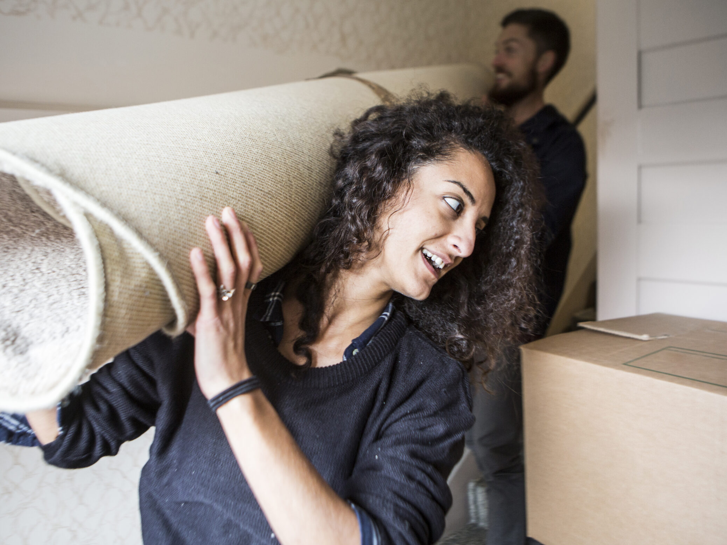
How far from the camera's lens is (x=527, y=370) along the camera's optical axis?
109cm

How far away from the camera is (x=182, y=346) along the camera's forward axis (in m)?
0.88

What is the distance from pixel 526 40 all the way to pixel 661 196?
0.75 meters

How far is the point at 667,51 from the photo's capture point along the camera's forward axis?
1.39 m

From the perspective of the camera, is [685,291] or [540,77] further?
[540,77]

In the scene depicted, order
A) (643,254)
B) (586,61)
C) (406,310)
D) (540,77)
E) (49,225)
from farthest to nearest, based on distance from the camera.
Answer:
(586,61)
(540,77)
(643,254)
(406,310)
(49,225)

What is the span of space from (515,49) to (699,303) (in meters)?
1.02

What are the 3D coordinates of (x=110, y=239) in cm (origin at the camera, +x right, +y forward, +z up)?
(-24, 49, 3)

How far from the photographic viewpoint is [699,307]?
139 centimetres

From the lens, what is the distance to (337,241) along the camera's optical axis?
2.80 ft

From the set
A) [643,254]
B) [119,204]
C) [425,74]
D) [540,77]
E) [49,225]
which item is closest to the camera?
[119,204]

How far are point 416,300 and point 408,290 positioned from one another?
0.17m

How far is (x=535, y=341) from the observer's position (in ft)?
3.70

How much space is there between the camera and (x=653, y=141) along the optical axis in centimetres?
145

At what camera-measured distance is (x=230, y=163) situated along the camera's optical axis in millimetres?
623

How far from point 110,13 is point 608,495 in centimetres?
147

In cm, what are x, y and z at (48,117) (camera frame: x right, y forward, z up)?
(-35, 58, 17)

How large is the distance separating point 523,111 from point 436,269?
1.16 m

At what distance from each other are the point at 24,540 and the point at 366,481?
912 mm

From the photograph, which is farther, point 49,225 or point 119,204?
point 49,225

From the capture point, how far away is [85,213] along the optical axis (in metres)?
0.49

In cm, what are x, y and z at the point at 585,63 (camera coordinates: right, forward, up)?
(108, 255, 101)

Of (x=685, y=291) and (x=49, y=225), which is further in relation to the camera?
(x=685, y=291)
